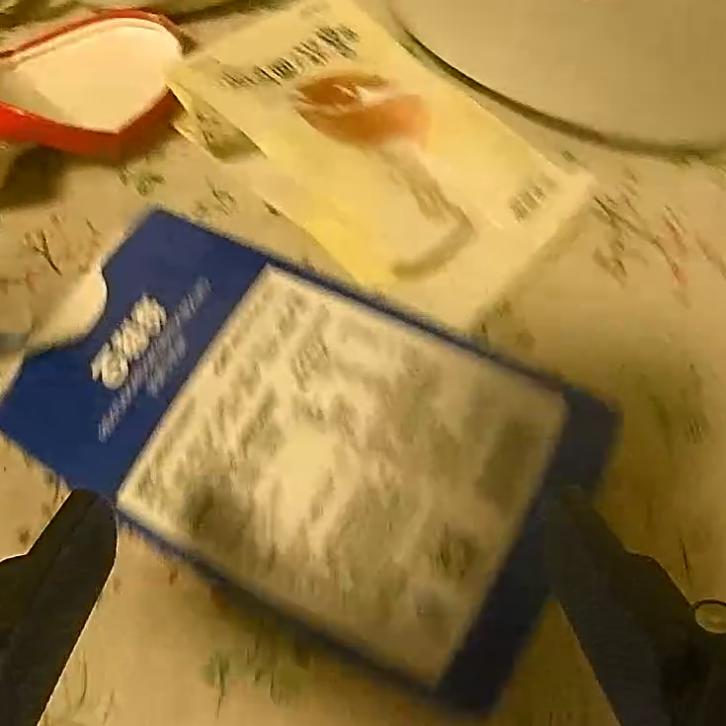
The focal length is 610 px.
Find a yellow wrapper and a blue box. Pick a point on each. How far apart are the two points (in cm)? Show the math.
Yellow wrapper: at (384, 152), depth ≈ 21.6 cm
Blue box: at (315, 439), depth ≈ 15.3 cm
Offset across the image ≈ 9.6 cm
Depth offset = 21.6 - 15.3 = 6.3 cm
Total distance = √(offset across the image² + depth offset²) = √(9.6² + 6.3²) = 11.5 cm
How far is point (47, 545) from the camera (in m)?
0.09
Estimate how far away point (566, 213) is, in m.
0.21
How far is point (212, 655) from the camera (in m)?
0.15
